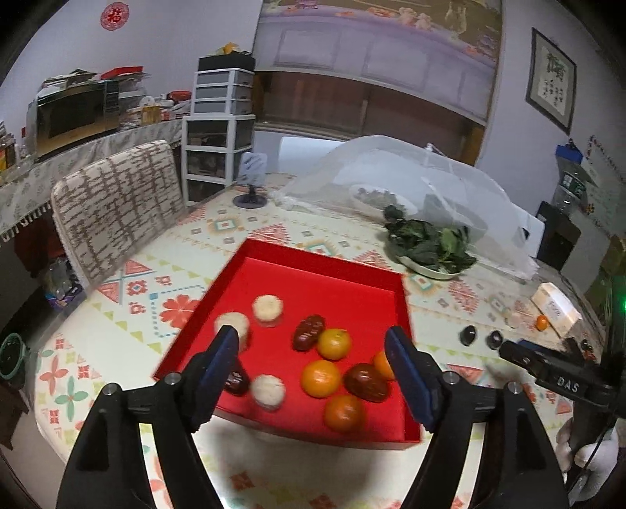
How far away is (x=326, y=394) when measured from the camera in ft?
0.624

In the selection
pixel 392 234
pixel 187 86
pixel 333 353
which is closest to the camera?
pixel 333 353

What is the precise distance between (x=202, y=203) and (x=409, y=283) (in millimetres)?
454

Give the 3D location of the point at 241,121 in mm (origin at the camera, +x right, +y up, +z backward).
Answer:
(-419, 853, -1210)

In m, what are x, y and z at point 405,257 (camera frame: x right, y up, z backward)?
(0.163, 0.013, -0.401)

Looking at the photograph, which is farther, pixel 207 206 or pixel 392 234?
pixel 207 206

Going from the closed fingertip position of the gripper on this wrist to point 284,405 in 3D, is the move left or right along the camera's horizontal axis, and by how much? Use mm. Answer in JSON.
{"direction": "left", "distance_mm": 25}

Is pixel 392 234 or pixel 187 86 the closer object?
pixel 392 234

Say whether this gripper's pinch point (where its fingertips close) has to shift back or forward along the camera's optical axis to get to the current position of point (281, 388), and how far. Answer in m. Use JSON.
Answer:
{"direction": "forward", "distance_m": 0.046}

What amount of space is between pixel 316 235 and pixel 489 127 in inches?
57.67

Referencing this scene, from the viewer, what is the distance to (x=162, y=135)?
1062 millimetres

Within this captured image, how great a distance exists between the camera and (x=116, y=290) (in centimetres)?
25.0

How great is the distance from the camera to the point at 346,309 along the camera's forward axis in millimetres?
304

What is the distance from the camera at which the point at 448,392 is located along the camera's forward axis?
0.206 feet

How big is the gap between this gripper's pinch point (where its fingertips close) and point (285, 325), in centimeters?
14.5

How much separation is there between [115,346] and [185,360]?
0.094 m

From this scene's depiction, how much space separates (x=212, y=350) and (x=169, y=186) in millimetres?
682

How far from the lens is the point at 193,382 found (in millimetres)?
69

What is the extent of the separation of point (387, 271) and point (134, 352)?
0.336 meters

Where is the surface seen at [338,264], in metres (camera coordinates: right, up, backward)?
(0.036, 0.000, -0.335)

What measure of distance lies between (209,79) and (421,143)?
139.0 centimetres

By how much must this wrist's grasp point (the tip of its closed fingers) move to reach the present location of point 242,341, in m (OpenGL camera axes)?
(-0.066, -0.039, -0.084)

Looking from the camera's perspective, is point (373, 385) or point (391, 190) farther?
point (391, 190)

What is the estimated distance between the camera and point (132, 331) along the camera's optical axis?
0.214 m

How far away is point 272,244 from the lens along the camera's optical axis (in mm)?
335

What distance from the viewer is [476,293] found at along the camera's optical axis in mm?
388

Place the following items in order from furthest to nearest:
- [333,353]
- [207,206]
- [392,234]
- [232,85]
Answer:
[232,85]
[207,206]
[392,234]
[333,353]
